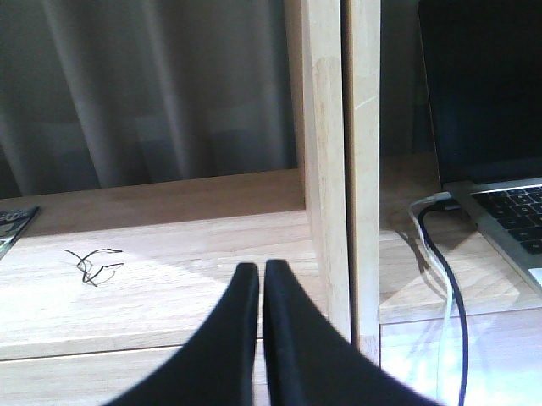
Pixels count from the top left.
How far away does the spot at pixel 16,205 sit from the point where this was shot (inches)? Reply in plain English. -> Along the camera's viewing axis, the spot at pixel 16,205 is 23.7in out.
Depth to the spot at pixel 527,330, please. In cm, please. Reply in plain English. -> The spot at pixel 527,330 appears at a camera distance of 35.1cm.
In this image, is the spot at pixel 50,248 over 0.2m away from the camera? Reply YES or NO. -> YES.
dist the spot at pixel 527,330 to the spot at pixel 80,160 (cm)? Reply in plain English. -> The Euclidean distance from the spot at pixel 527,330 to the spot at pixel 80,160 measures 62.9cm.
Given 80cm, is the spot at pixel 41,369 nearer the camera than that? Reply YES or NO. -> YES.
